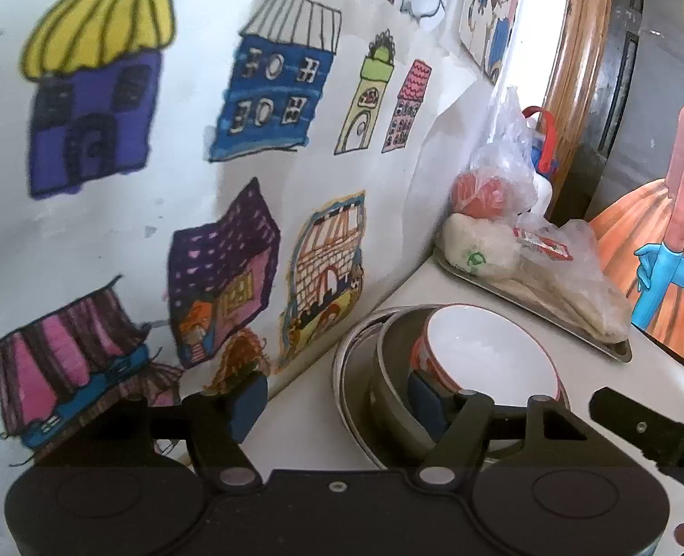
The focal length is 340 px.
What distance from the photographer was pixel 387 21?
0.13 meters

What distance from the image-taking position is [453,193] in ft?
1.29

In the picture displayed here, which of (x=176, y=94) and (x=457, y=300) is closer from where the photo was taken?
(x=176, y=94)

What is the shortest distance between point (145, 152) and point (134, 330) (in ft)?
0.17

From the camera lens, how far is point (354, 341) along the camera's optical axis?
0.707 feet

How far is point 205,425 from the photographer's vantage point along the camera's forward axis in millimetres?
76

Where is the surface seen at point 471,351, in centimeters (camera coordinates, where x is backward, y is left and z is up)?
(-17.8, -7.3, -4.1)

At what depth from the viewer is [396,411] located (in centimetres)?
15.4

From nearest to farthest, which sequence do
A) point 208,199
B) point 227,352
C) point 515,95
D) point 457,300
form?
point 208,199
point 227,352
point 457,300
point 515,95

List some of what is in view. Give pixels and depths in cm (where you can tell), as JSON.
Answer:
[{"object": "wall", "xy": [266, 97], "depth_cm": 9.8}, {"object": "steel plate", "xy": [350, 392], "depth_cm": 18.8}, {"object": "steel bowl", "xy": [391, 379]}]

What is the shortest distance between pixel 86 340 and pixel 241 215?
0.07 meters

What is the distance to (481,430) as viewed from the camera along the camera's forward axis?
74 millimetres

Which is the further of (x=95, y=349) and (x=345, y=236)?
(x=345, y=236)

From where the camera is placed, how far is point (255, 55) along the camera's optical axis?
0.08m

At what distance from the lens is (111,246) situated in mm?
74

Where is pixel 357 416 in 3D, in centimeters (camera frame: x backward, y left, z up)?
(-17.6, -0.8, -7.5)

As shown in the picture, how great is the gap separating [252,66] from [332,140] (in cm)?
6.4

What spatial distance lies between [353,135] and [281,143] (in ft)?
0.18
